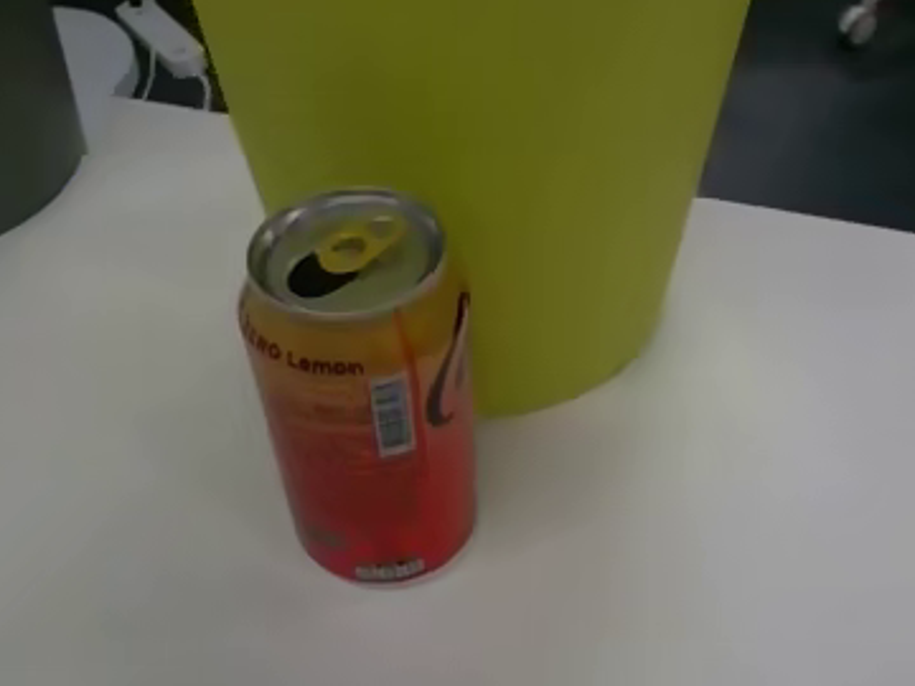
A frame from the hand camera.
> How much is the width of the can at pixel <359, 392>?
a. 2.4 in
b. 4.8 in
a
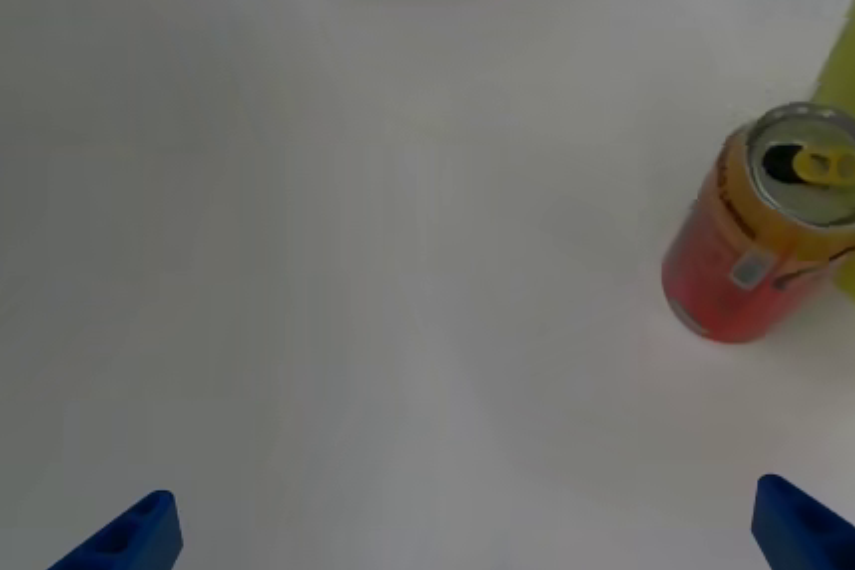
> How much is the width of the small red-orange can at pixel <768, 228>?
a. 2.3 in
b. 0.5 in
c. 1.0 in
a
